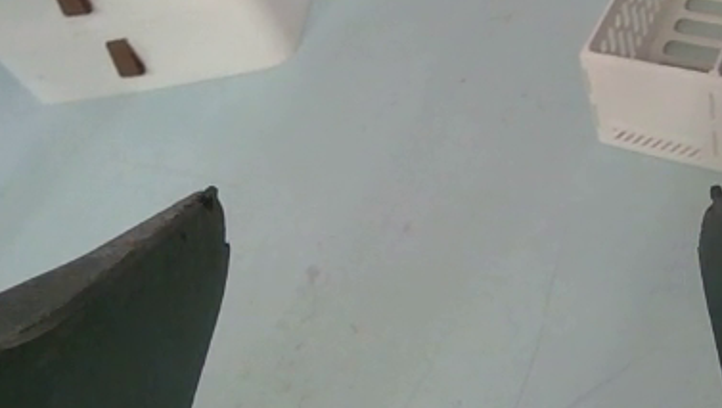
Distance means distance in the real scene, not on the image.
Query: How far from the spot at (495,150) is the spot at (133,169)?
Result: 30.9 cm
Query: How far from the spot at (399,184) is the spot at (108,405)?
Result: 49.5 cm
Query: How far from the spot at (221,133) is the spot at (636,161)?
Result: 34.2 cm
Query: Of the spot at (399,184) and the spot at (221,133), which is a longer way from the camera?
Result: The spot at (221,133)
Query: i need the depth for the spot at (108,405)
Result: 10.6 cm
Query: Looking at this photo, what's the depth of the spot at (133,169)?
Result: 71.1 cm
Query: How much distance separates the camera from the spot at (451,173)?
Result: 58.5 cm
Query: From the camera, how far is the spot at (636,161)?
Result: 53.1 cm
